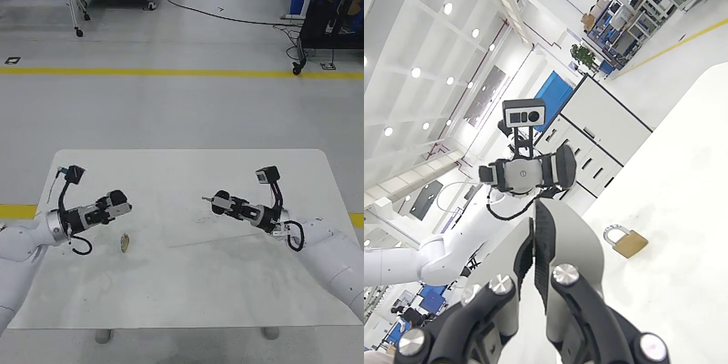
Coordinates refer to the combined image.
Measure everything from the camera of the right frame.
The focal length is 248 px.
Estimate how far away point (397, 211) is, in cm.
610.8
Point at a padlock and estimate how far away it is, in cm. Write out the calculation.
Location: (626, 240)
Endpoints: (616, 250), (631, 229)
Size in the image = sqrt((631 - 616)^2 + (250 - 229)^2) = 26 px
Real size ≈ 4.1 cm
Depth = focal length * real size / size in the image = 248 * 4.1 / 26 = 39.1 cm
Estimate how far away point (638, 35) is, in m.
5.338
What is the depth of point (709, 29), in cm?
280.0
